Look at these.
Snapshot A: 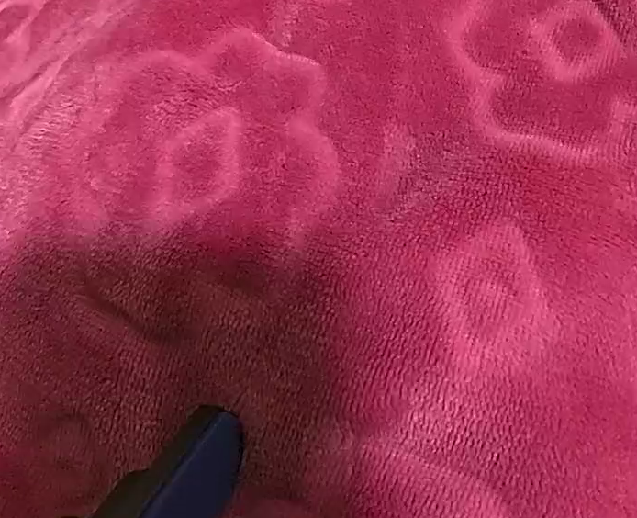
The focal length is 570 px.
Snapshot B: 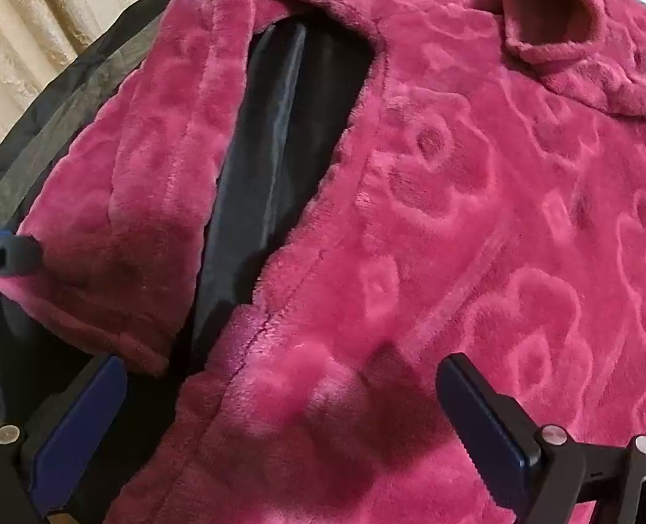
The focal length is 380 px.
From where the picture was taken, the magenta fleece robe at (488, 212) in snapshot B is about 17.5 cm away.
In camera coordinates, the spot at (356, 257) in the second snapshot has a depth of 16.6 cm.
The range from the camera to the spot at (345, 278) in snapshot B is 16.2 cm.
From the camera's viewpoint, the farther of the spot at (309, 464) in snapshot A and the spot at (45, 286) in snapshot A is the spot at (45, 286) in snapshot A.
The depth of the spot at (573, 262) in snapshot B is 16.6 cm.
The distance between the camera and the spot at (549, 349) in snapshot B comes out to 15.0 cm.
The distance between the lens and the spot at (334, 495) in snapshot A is 11.9 cm.
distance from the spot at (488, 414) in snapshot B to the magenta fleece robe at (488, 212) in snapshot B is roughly 11.6 cm
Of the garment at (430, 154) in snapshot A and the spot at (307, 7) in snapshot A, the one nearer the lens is the garment at (430, 154) in snapshot A.
